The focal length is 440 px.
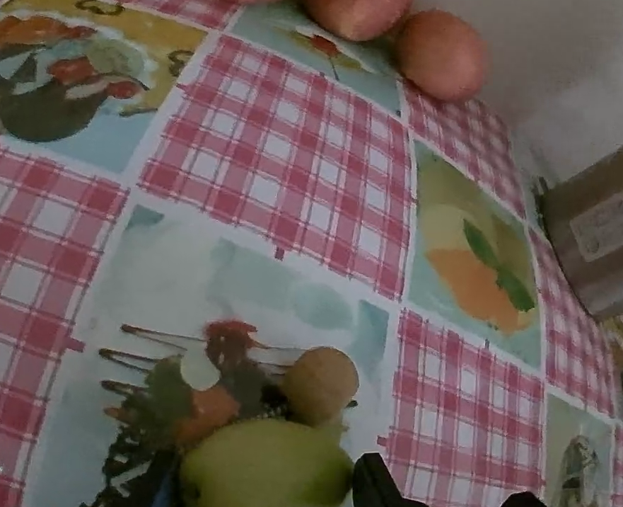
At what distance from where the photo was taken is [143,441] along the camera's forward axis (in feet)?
0.38

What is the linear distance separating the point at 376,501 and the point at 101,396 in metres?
0.09

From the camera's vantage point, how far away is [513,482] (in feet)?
0.61

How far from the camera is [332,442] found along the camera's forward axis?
112 mm

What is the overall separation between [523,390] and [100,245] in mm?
223

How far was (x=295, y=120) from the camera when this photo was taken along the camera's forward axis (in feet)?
0.68

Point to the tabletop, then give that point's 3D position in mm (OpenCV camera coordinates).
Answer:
(255,180), at (-23, -31, 179)

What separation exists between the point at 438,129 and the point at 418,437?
8.05 inches

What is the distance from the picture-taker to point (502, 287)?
0.792ft

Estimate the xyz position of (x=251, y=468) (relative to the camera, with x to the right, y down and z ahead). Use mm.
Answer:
(-14, 51, 94)

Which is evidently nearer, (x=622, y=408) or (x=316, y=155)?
(x=316, y=155)

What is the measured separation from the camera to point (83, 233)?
0.13 m

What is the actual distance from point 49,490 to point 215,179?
127 millimetres

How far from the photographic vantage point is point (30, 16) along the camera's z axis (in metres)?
0.16

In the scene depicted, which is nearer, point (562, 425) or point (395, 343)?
point (395, 343)

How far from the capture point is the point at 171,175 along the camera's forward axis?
0.16 meters

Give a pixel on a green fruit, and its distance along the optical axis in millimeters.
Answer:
(266, 496), 91 millimeters

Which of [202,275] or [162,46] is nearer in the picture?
[202,275]

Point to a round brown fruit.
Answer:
(322, 383)

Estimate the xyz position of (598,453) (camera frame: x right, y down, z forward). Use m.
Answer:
(0.218, 0.130, 0.245)
